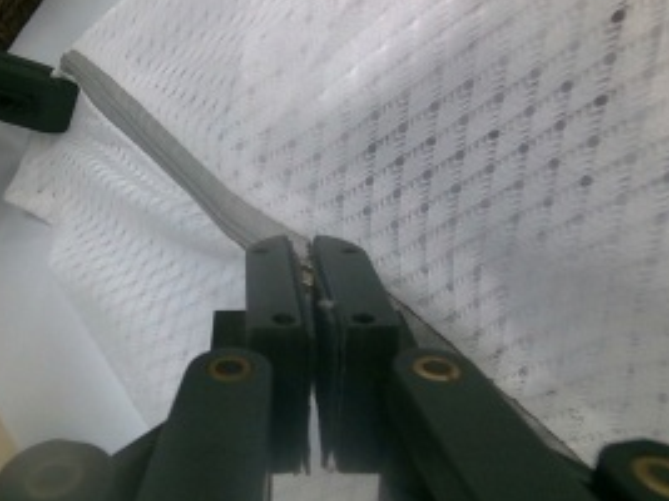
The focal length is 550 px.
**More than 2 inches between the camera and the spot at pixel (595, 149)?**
yes

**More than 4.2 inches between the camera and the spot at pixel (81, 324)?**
yes

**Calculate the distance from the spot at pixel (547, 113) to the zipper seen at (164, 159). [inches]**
about 5.1 inches

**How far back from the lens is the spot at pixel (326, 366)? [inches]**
about 3.4 inches

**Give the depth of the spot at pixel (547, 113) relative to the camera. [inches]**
about 4.8 inches

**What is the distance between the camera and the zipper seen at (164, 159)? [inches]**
about 7.6 inches

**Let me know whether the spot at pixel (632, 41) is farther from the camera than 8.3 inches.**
no

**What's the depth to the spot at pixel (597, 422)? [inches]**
about 4.6 inches

